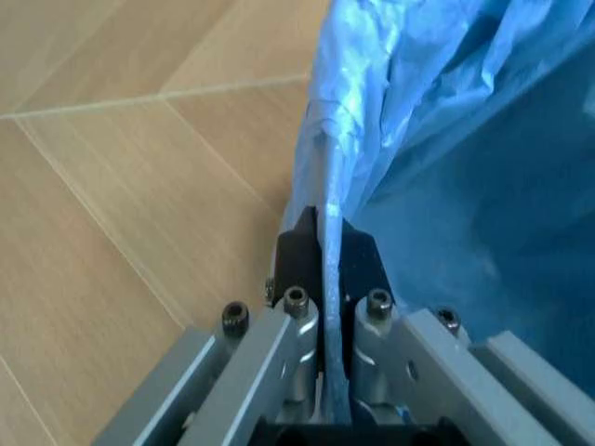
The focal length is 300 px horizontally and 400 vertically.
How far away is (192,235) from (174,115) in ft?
0.442

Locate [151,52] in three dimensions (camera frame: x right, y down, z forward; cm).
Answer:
(-20.9, -18.8, 43.3)

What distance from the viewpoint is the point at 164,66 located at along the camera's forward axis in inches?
16.78

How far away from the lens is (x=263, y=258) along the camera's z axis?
0.349 metres

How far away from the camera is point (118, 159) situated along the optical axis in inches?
15.37

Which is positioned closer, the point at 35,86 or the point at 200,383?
the point at 200,383

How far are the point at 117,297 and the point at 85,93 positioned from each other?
0.766 ft

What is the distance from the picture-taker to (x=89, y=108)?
41.1 centimetres

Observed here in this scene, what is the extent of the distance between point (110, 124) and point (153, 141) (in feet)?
0.219

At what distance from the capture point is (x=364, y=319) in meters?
0.088

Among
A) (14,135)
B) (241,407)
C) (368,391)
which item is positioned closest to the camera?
(241,407)

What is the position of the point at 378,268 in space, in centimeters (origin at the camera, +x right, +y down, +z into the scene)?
(2.9, 1.2, 10.5)

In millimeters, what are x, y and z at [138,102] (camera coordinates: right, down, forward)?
(-216, -126, 412)

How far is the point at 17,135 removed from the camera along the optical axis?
0.402 m

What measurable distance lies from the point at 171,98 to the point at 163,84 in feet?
0.077

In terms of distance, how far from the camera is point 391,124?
159 mm

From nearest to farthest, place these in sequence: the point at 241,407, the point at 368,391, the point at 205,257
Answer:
the point at 241,407
the point at 368,391
the point at 205,257

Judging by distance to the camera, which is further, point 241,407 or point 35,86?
point 35,86

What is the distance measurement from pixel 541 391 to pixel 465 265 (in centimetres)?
19.2

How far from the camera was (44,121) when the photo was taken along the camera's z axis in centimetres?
40.7

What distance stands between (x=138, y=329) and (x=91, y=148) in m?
0.200

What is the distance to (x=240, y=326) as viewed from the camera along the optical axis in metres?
0.094

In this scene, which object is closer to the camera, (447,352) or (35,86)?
(447,352)
